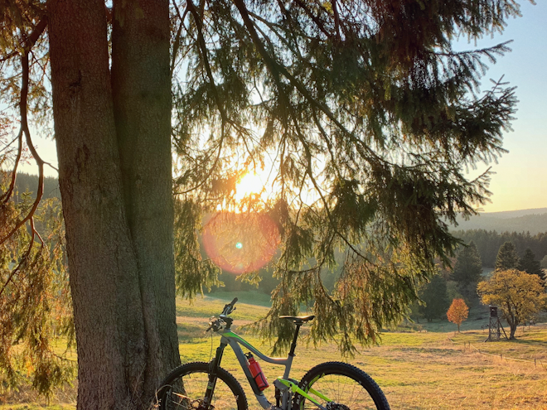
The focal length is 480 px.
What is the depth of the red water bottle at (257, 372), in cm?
401.6
